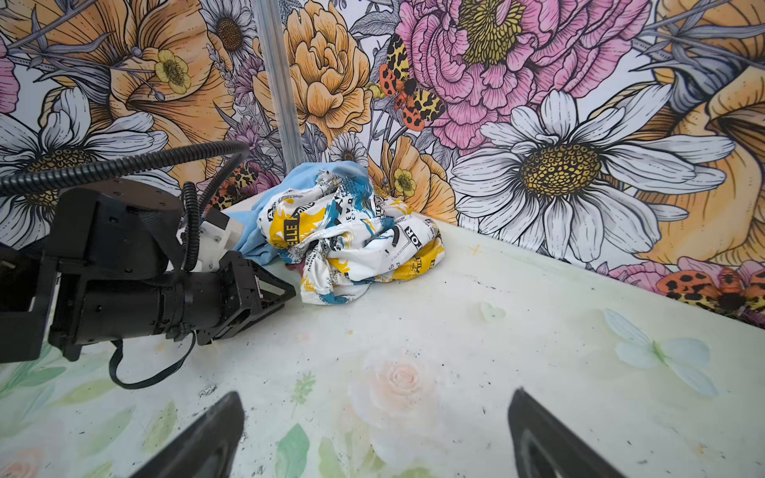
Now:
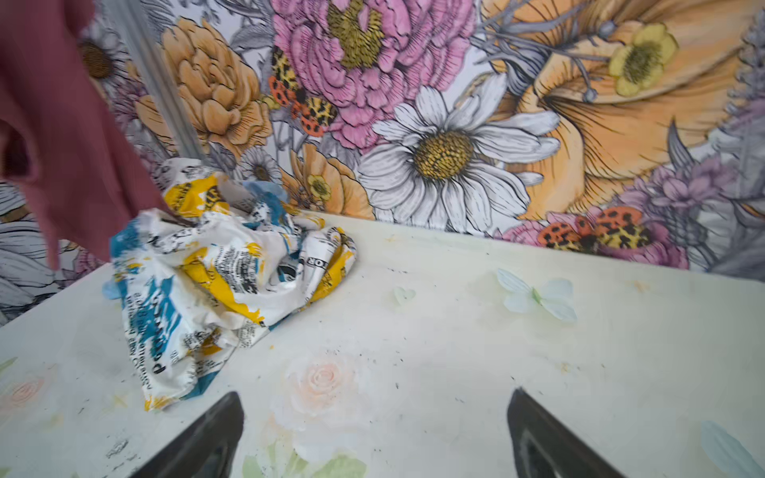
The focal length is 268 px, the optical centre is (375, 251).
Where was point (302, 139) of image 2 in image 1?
[399, 131]
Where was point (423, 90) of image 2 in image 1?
[554, 94]
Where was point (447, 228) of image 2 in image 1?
[540, 250]
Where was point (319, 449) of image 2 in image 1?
[397, 454]
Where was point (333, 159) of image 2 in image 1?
[426, 156]
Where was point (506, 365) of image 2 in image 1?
[619, 425]
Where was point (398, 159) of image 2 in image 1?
[501, 166]
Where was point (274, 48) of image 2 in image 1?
[394, 36]
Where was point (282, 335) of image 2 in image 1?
[361, 322]
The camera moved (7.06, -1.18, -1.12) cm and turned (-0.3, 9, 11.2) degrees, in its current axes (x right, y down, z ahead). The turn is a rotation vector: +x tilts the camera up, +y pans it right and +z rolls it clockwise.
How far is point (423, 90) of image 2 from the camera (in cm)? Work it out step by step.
Same point in image 1: (554, 94)
Lens distortion: small, but non-square pixels can throw off triangulation
Depth by eye ~ 42.4 cm
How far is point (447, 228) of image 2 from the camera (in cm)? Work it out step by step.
Same point in image 1: (540, 250)
Lens distortion: small
Corrected for the turn = (540, 250) rotated by (0.3, -9, -11.2) degrees = (484, 223)
Shift in x = 484 - 447 = 37 px
Pixels from centre = 484 - 375 = 109 px
Depth = (focal length * move right - pixels from centre * move ahead) / shift = (268 * 7.06 - 109 * (-1.12)) / 37 = (1892.08 - (-122.08)) / 37 = 2014.16 / 37 = 54.4 cm
